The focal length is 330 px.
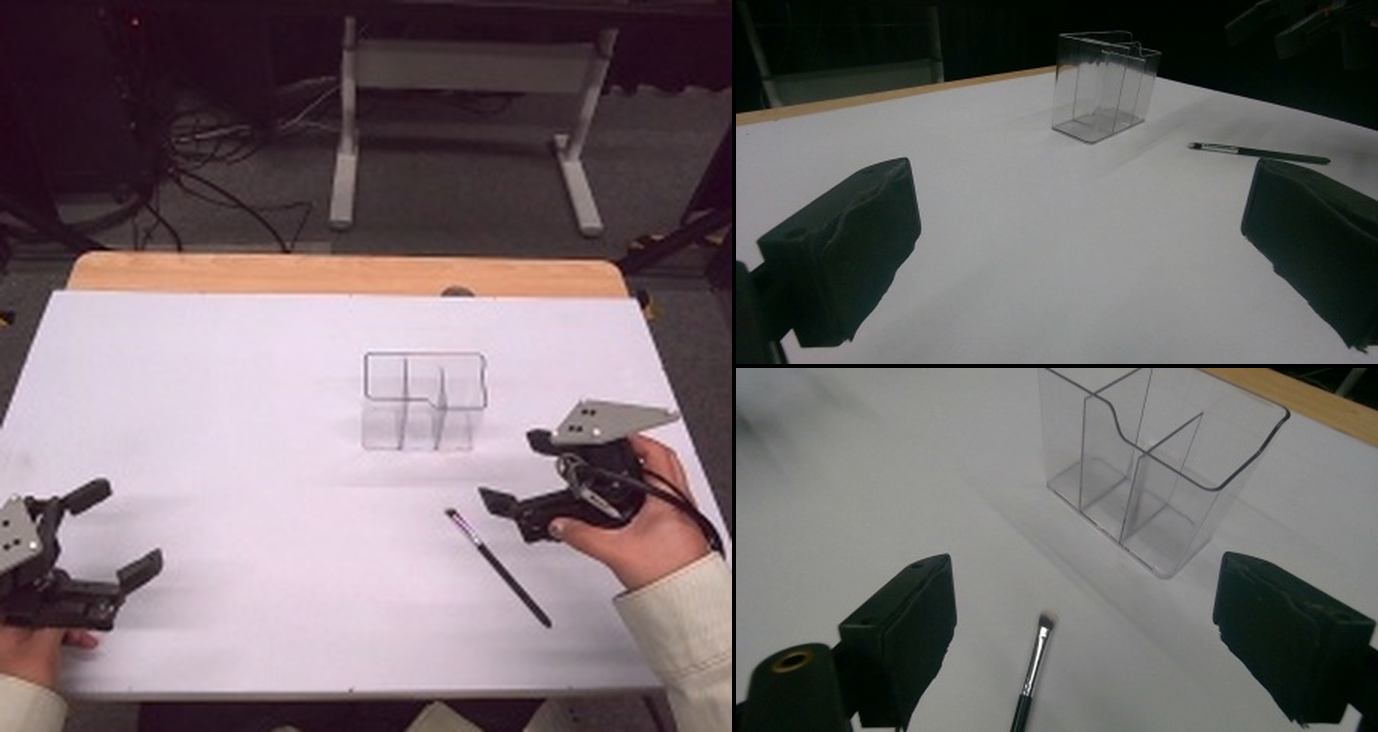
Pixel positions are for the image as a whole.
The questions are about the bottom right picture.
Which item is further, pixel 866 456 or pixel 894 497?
pixel 866 456

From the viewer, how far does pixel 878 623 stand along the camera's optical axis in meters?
0.06

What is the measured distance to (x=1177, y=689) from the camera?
7.37 inches

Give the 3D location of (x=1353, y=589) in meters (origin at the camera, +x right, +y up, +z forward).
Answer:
(0.199, -0.026, 0.219)

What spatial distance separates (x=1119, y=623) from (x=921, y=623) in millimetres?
155

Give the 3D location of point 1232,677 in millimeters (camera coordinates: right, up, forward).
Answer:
(103, -74, 190)

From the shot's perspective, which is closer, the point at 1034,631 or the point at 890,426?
the point at 1034,631

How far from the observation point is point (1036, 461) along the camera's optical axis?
293mm

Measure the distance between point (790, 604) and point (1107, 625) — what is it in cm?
21.2

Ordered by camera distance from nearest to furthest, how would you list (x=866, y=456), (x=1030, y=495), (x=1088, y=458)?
(x=1088, y=458) → (x=1030, y=495) → (x=866, y=456)

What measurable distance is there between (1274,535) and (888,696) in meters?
0.27

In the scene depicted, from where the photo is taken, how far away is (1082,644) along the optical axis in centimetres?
20.2

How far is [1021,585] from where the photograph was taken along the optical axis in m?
0.23

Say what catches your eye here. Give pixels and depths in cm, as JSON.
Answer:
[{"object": "organizer", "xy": [1159, 465], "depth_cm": 16.4}, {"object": "brush", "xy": [1033, 670], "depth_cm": 19.3}]

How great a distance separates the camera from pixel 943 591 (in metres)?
0.09

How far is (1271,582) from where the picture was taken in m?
0.07

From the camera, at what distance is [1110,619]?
21.1 centimetres

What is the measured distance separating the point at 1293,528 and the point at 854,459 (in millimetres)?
375
